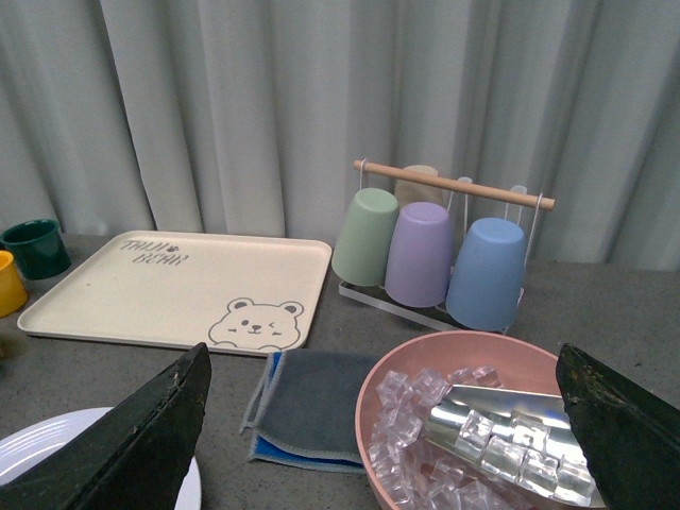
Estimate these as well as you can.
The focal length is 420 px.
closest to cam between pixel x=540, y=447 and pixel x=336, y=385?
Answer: pixel x=540, y=447
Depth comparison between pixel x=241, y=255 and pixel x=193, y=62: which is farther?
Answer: pixel x=241, y=255
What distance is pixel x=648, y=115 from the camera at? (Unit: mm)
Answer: about 562 millimeters
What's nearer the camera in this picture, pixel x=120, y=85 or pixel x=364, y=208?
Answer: pixel x=364, y=208
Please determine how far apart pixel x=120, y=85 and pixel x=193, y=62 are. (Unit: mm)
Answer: about 118 millimeters
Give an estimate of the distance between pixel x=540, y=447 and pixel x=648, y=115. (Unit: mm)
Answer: about 504 millimeters
